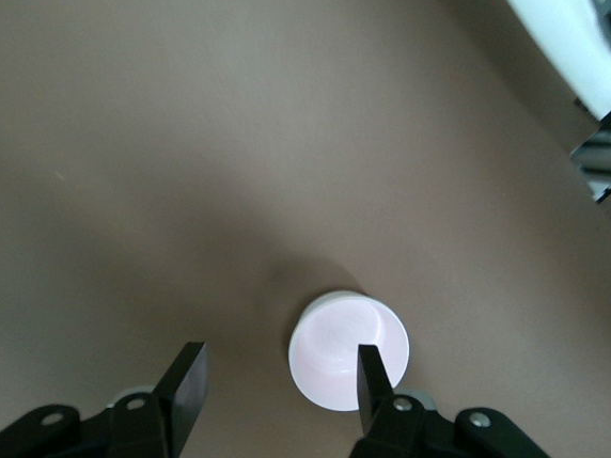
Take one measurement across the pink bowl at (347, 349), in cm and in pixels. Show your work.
Physical size ~ 12.6 cm
Edge pixels: (294, 380), (398, 317)
Size in the image = sqrt((398 - 294)**2 + (380 - 317)**2) = 122 px
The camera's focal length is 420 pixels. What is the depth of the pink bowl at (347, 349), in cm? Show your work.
Depth = focal length * physical size / size in the image = 420 * 12.6 / 122 = 43.4 cm
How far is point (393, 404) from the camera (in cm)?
11.2
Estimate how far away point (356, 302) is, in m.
0.42
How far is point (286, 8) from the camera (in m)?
0.38
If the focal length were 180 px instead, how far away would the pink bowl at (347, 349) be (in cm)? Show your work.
Depth = focal length * physical size / size in the image = 180 * 12.6 / 122 = 18.6 cm
